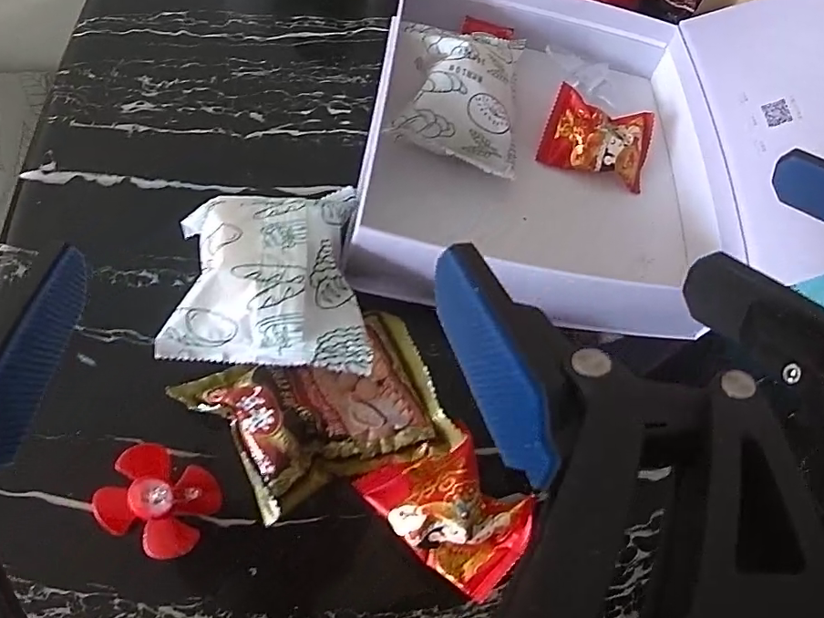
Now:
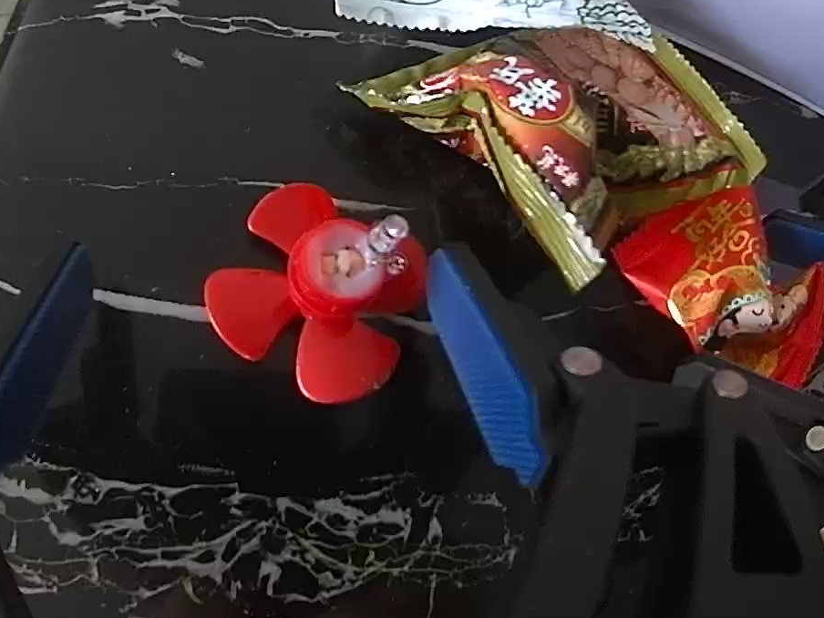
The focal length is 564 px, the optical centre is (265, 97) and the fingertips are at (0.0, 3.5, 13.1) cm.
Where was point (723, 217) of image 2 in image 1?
[441, 466]
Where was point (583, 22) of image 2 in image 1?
[315, 359]
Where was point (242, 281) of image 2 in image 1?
[114, 493]
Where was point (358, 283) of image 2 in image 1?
[160, 507]
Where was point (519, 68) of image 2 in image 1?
[257, 398]
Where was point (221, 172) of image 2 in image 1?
[106, 432]
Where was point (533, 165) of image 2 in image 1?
[252, 458]
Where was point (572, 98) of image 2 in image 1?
[281, 422]
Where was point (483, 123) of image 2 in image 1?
[233, 428]
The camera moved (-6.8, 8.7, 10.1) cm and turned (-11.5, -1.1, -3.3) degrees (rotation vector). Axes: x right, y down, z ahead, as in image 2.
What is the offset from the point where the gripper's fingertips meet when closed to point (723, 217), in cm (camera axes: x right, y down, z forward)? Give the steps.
In image 1: (441, 466)
Lens distortion: too large to triangulate
Estimated depth ≈ 12.8 cm
Right of the camera ≈ 14.1 cm
Down from the camera ≈ 3.7 cm
From the fingertips = (right, down, depth) - fingertips = (14.1, 3.7, 12.8) - (0.0, 3.5, 13.1) = (14.1, 0.2, -0.3) cm
Would the fingertips close on that exact spot? no
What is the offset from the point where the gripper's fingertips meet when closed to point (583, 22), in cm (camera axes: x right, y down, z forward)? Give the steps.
In image 1: (315, 359)
Lens distortion: too large to triangulate
Estimated depth ≈ 13.8 cm
Right of the camera ≈ 8.9 cm
Down from the camera ≈ -2.1 cm
From the fingertips = (right, down, depth) - fingertips = (8.9, -2.1, 13.8) - (0.0, 3.5, 13.1) = (8.9, -5.6, 0.7) cm
Would the fingertips close on that exact spot? no
